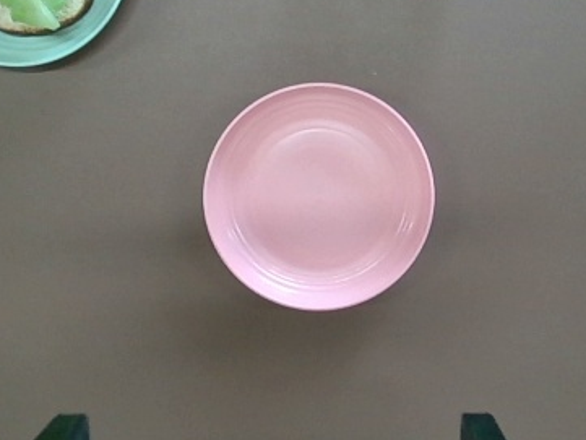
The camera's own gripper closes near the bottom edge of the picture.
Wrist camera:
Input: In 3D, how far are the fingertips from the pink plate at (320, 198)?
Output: approximately 403 millimetres
